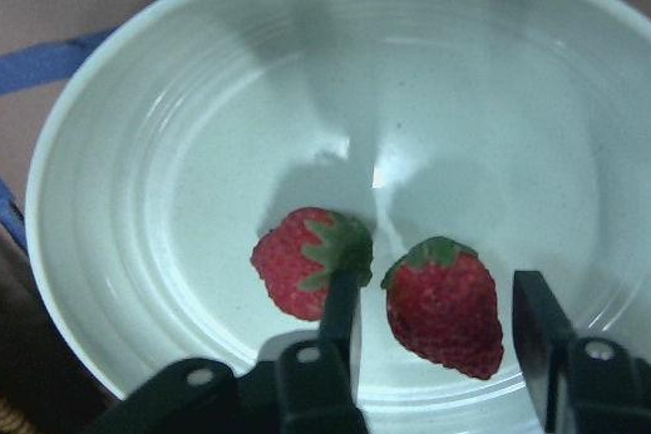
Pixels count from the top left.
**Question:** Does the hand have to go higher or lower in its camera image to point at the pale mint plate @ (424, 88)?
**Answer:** up

